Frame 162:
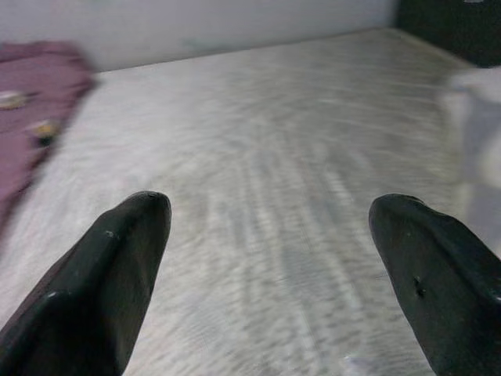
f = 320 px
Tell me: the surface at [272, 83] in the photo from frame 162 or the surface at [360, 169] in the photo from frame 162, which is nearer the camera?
I'd say the surface at [360, 169] in the photo from frame 162.

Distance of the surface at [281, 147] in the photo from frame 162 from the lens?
About 73.3 centimetres from the camera.

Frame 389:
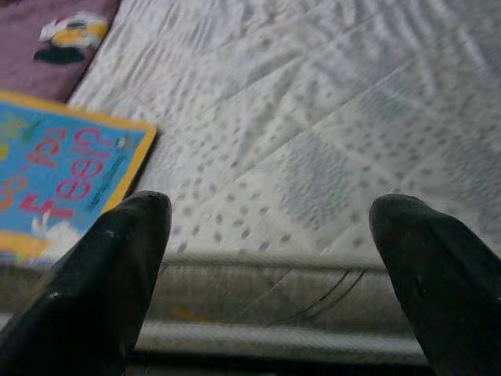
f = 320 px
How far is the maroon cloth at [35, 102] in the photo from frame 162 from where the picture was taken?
101.4 centimetres.

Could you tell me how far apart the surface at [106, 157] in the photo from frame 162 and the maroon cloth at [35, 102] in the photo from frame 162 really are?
The distance is about 45.6 centimetres.

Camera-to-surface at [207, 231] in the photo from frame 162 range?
Roughly 55.7 centimetres.

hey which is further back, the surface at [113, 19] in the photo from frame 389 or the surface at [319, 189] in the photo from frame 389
I think the surface at [113, 19] in the photo from frame 389.

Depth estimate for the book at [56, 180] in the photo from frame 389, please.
Its depth is about 27.7 centimetres.

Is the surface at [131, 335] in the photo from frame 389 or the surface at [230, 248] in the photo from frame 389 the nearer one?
The nearer one is the surface at [131, 335] in the photo from frame 389.

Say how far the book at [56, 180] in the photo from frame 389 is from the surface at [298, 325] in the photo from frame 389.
About 24.0 centimetres apart.

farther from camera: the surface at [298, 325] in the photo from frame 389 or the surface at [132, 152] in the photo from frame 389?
the surface at [132, 152] in the photo from frame 389

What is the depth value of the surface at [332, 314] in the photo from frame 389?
About 24.0 centimetres.

